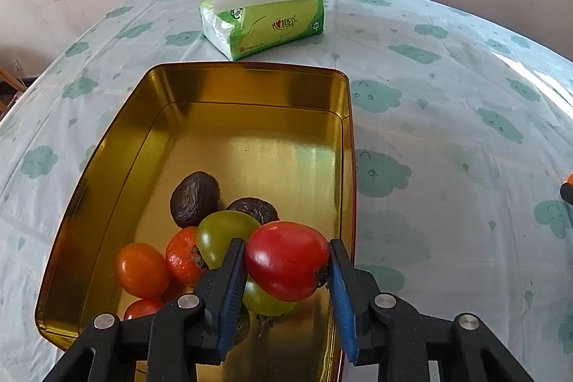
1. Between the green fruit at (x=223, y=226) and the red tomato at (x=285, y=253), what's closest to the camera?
The red tomato.
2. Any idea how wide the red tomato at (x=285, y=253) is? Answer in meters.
0.029 m.
